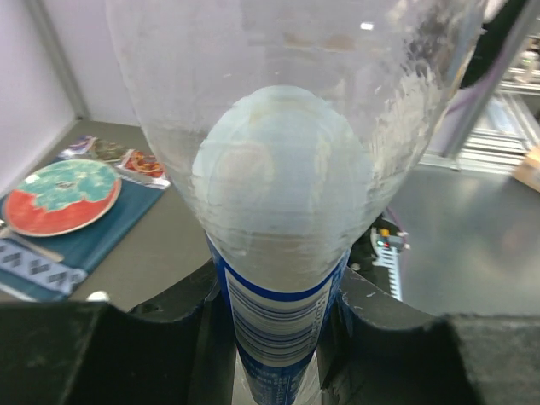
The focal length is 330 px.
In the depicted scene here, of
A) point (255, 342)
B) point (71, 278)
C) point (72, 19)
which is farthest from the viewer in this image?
point (72, 19)

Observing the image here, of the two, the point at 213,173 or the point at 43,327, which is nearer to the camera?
the point at 43,327

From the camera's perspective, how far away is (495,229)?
702 mm

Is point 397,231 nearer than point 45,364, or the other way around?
point 45,364

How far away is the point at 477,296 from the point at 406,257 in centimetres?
13.6

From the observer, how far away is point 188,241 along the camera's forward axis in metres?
0.658

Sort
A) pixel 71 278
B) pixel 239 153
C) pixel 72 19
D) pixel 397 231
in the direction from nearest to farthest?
pixel 239 153 < pixel 71 278 < pixel 397 231 < pixel 72 19

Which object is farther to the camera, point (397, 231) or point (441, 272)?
point (397, 231)

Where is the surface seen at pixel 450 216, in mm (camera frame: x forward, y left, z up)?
(726, -399, -30)

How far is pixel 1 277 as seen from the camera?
0.589m

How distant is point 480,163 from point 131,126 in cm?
92.9

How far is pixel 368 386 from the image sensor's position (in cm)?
6.2

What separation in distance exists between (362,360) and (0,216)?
82.7 centimetres

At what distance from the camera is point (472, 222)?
2.340 feet

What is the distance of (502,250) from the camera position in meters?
0.665

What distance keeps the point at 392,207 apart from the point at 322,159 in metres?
0.723

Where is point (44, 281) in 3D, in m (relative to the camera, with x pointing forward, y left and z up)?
(0.584, 0.396, -0.140)

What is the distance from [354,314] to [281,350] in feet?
0.096

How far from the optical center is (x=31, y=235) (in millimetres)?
625

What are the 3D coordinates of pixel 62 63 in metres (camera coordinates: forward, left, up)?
(0.844, 0.526, 0.353)

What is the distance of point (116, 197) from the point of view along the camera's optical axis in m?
0.706

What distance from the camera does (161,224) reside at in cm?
68.3

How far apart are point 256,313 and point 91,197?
73.3 cm
